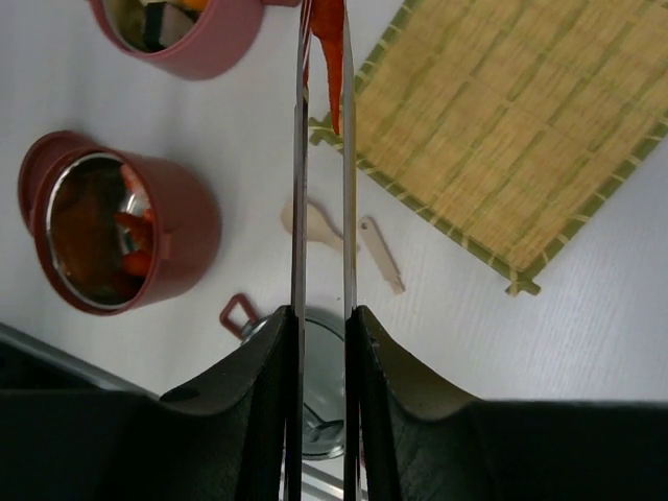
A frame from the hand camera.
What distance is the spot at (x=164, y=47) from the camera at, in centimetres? About 36.4 centimetres.
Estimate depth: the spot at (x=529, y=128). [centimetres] 30.4 centimetres or so.
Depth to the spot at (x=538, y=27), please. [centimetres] Around 29.5 centimetres.
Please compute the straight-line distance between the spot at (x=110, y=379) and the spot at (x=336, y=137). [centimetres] Estimated: 39.2 centimetres.
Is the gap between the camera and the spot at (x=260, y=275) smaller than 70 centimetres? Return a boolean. true
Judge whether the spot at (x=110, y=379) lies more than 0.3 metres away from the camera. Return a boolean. true
